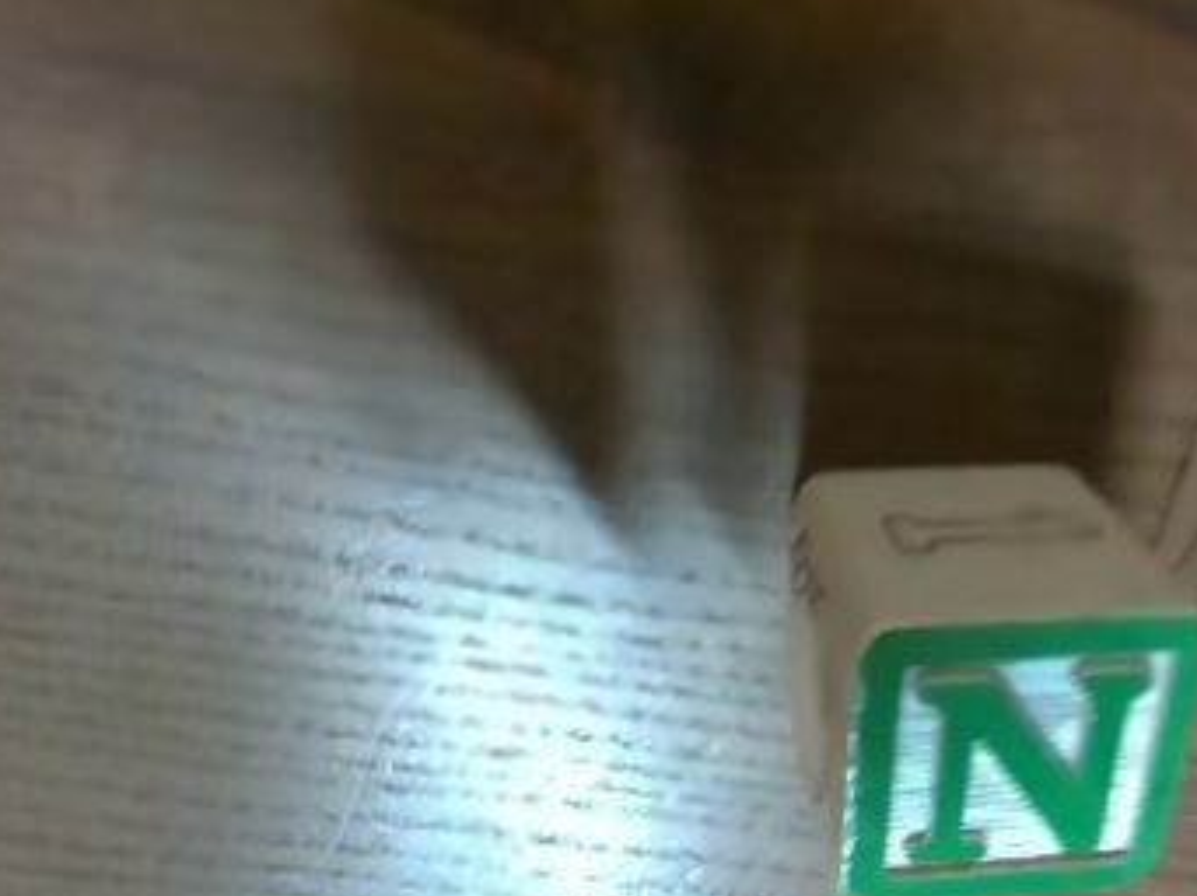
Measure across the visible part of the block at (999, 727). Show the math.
Actual size ≈ 4.1 cm
Opposite edges: (999, 467), (999, 894)
Apparent size = 894 - 467 = 427 px
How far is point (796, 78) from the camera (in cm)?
9.8
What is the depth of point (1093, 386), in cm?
11.3
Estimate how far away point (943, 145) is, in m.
0.102
